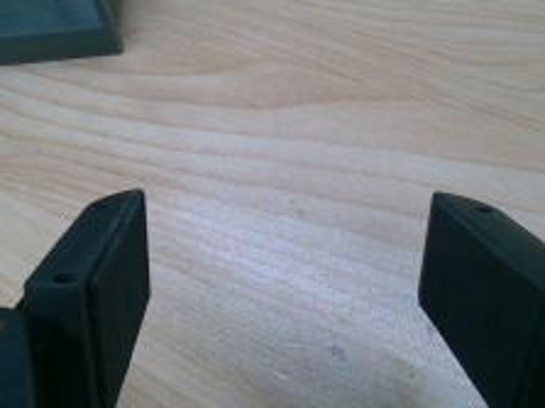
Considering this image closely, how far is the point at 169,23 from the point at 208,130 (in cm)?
6.3

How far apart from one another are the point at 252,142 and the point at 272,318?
5.9cm

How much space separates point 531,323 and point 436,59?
127 mm

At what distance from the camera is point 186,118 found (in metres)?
0.177

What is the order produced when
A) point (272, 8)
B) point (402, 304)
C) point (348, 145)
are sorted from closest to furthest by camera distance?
point (402, 304) → point (348, 145) → point (272, 8)

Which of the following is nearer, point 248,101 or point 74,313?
point 74,313

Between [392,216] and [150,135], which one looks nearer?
[392,216]

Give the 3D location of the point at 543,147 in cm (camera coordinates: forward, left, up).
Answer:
(15.5, -7.7, 1.6)

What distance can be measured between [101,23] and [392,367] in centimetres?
15.4

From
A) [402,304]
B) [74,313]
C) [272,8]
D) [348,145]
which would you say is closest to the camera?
[74,313]

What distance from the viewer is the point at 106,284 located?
0.074 m

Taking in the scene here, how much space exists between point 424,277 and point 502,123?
0.077 m

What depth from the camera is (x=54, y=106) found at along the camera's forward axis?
7.41 inches

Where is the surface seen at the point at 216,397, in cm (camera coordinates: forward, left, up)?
(12.3, 1.3, -4.5)

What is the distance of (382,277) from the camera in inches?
5.38

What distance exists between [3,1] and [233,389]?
0.564ft

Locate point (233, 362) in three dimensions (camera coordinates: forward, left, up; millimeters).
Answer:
(127, 10, -38)

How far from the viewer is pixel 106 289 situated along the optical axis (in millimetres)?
74

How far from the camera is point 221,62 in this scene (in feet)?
0.628

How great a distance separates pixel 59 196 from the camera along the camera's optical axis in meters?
0.163

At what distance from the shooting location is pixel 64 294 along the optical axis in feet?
0.221

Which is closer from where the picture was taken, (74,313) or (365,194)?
(74,313)

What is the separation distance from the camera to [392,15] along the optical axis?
0.196 m
